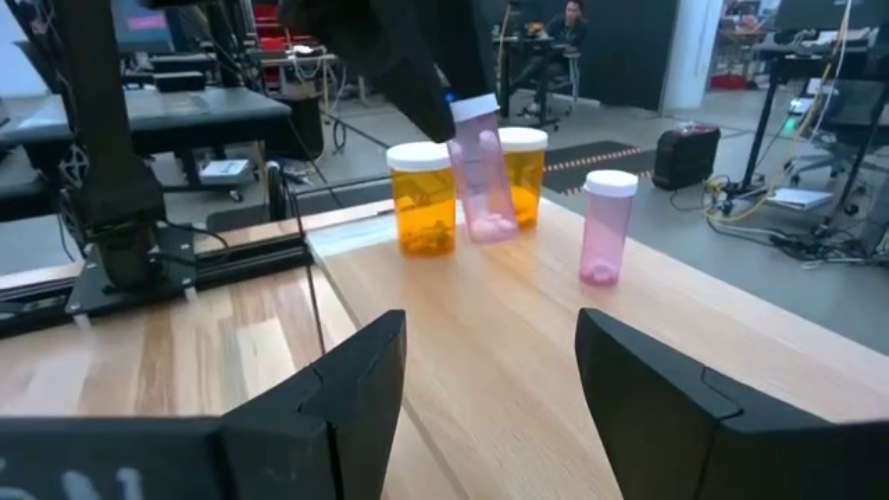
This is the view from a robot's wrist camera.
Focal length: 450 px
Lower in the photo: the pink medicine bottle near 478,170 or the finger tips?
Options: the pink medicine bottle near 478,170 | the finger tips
the finger tips
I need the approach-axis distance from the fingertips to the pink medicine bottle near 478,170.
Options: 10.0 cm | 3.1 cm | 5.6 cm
10.0 cm
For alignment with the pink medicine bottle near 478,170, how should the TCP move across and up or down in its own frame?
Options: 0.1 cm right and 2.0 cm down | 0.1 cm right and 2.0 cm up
0.1 cm right and 2.0 cm up
